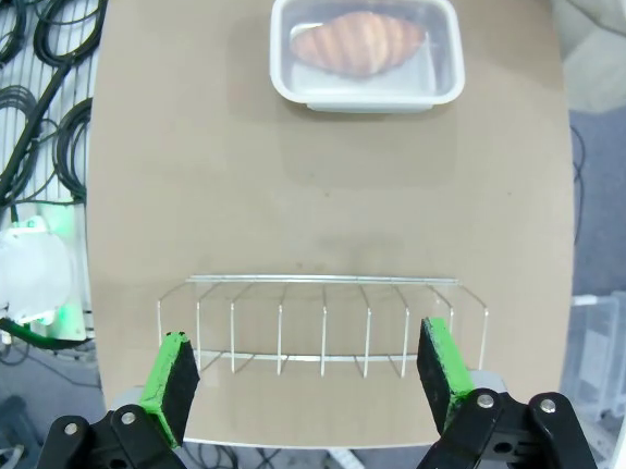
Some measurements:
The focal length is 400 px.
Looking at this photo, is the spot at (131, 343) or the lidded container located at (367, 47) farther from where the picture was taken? The spot at (131, 343)
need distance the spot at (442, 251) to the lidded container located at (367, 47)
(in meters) Approximately 0.234 m
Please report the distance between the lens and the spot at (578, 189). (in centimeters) Approximately 123.8 cm
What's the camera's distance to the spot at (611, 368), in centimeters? Approximately 117.9 cm
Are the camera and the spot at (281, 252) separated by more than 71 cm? No
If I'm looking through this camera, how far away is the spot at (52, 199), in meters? Approximately 0.598 m
